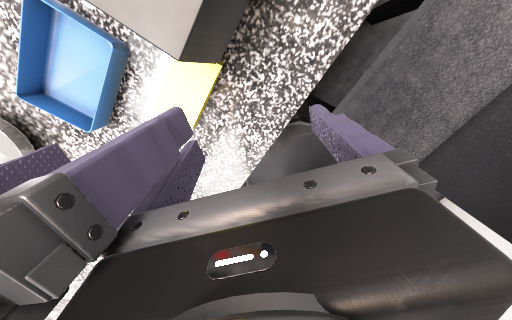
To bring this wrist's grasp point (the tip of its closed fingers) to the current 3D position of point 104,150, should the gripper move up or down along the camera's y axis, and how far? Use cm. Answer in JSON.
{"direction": "down", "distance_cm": 2.1}

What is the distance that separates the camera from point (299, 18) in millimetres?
324

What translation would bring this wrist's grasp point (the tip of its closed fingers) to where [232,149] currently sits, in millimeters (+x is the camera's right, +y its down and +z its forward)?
(-52, 1, 250)

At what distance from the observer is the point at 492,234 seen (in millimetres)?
1127

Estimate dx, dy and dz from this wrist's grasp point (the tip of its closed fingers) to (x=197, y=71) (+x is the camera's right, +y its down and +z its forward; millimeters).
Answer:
(-102, -133, 151)

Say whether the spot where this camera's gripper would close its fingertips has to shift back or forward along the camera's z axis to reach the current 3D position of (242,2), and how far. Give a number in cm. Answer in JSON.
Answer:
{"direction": "forward", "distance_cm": 8.9}

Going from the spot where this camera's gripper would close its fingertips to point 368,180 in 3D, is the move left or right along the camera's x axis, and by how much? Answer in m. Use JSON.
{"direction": "right", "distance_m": 0.039}

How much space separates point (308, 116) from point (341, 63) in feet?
1.099

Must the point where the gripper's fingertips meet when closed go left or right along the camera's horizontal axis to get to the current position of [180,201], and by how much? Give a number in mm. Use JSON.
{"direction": "left", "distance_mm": 50}

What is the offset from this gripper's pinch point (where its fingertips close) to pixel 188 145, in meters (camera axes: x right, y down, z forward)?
(-0.060, 0.011, -0.011)

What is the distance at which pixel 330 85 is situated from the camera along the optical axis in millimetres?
1097

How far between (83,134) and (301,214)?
545 millimetres

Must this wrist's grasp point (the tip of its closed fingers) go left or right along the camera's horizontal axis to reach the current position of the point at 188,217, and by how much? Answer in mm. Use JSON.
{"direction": "left", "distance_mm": 24}

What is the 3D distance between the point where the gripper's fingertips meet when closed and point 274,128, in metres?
0.235

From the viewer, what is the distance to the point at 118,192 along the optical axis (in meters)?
0.071

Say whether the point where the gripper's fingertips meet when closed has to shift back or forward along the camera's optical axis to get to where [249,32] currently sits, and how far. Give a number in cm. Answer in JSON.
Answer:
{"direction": "forward", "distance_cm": 14.9}

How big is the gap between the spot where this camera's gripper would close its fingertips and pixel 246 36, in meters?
0.248

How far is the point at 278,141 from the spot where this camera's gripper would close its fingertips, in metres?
0.816

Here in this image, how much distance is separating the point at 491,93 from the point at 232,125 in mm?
882

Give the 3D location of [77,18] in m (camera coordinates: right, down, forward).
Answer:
(-0.281, -0.223, 0.296)
